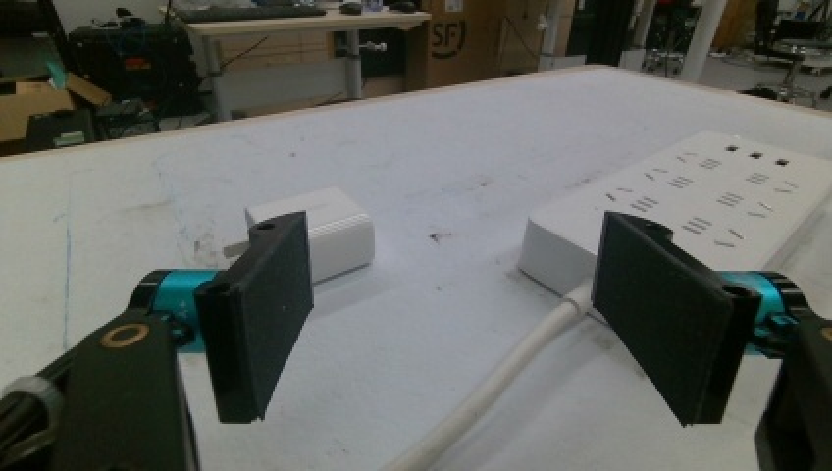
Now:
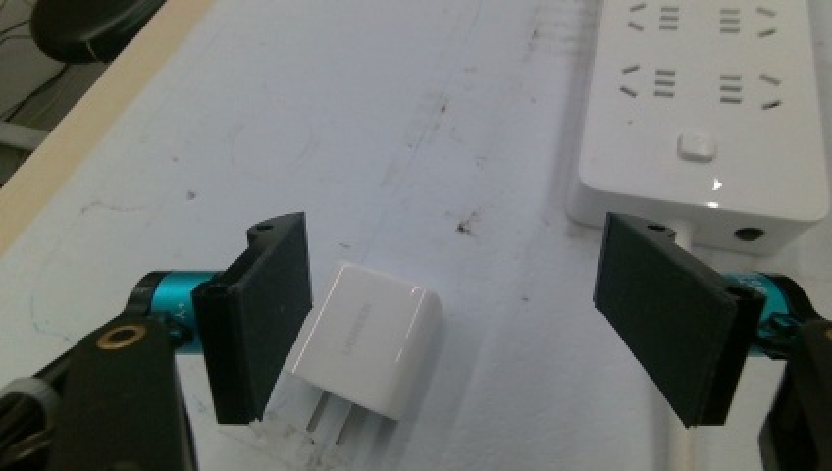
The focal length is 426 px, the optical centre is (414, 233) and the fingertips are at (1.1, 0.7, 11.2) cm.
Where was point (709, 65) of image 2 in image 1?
[690, 210]
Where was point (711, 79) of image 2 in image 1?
[685, 216]
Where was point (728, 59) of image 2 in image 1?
[710, 214]
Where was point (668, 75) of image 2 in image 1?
[651, 202]
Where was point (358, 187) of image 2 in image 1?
[389, 191]
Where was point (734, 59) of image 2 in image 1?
[715, 215]
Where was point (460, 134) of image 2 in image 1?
[482, 198]
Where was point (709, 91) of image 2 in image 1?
[677, 219]
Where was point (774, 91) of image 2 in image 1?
[733, 239]
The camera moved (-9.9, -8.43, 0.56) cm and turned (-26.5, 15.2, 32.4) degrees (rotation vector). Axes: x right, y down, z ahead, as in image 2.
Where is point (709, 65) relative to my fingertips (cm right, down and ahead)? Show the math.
In image 1: (690, 210)
Lens distortion: small
Without the rotation = (690, 210) rotated by (26.5, -15.2, -32.4) degrees = (479, -119)
Disparity in x = 479 − 709 = -230 px
Pixels from centre = 479 − 414 = 65 px
Depth = (focal length × move right − pixels from centre × move ahead) ÷ disparity = (426 × (-9.9) − 65 × 0.56) ÷ (-230) = (-4217.4 − 36.4) ÷ (-230) = -4253.8 ÷ (-230) = 18.5 cm
Right of the camera ≈ 13.0 cm
Down from the camera ≈ -7.4 cm
From the fingertips = (right, down, depth) − fingertips = (13.0, -7.4, 18.5) − (1.1, 0.7, 11.2) = (11.9, -8.1, 7.3) cm
Between the fingers? no
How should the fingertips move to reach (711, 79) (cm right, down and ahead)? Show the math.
In image 1: (685, 216)
Lens distortion: small
Without the rotation = (685, 216) rotated by (26.5, -15.2, -32.4) degrees = (477, -109)
Disparity in x = 477 − 711 = -234 px
Pixels from centre = 477 − 414 = 63 px
Depth = (focal length × move right − pixels from centre × move ahead) ÷ disparity = (426 × (-9.9) − 63 × 0.56) ÷ (-234) = (-4217.4 − 35.28) ÷ (-234) = -4252.68 ÷ (-234) = 18.2 cm
Right of the camera ≈ 12.8 cm
Down from the camera ≈ -6.7 cm
From the fingertips = (right, down, depth) − fingertips = (12.8, -6.7, 18.2) − (1.1, 0.7, 11.2) = (11.7, -7.4, 7.0) cm
Between the fingers? no
